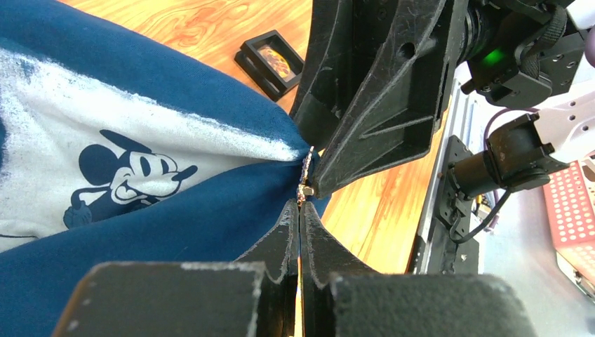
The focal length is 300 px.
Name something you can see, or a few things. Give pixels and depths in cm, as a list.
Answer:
- garment [175, 231]: 17.6 cm

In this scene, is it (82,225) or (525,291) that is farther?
(525,291)

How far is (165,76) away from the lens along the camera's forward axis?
16.9 cm

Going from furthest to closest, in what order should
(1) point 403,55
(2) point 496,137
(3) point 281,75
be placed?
(2) point 496,137 → (3) point 281,75 → (1) point 403,55

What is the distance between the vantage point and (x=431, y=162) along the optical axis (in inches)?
19.34

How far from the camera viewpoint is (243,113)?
162 mm

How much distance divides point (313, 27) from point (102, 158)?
159 mm

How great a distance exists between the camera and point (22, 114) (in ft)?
0.612

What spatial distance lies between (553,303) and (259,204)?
63.3 cm

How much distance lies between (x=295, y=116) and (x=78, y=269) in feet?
0.487

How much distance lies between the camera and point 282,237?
96mm

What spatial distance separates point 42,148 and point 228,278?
8.85 inches

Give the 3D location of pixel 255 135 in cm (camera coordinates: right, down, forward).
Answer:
(-2.5, -1.9, 16.1)

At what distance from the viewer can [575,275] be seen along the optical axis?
24.61 inches

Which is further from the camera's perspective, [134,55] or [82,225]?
[82,225]

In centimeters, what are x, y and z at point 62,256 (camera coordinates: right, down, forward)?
(-13.5, 4.8, 16.8)

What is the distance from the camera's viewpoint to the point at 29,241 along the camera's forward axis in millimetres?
181

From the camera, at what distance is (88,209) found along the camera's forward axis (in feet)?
0.640
